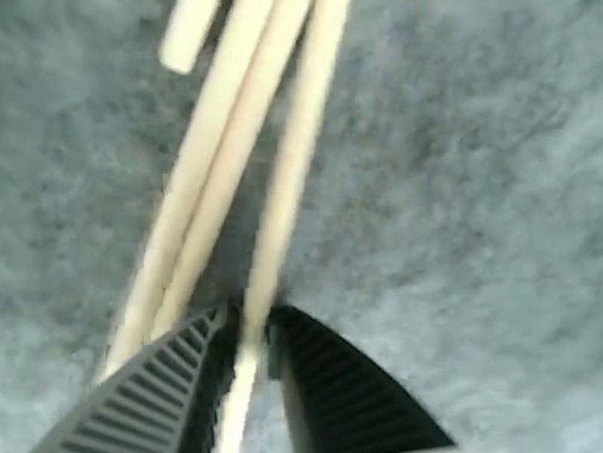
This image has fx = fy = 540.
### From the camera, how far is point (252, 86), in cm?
It's about 10.6 cm away.

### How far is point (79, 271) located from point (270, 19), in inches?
~2.7 in

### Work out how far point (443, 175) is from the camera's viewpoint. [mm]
That's 122 mm.

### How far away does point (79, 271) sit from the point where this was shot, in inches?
Close to 4.7 in.

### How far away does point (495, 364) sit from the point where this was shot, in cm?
Estimated at 14.9 cm.

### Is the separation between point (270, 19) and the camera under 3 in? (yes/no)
no

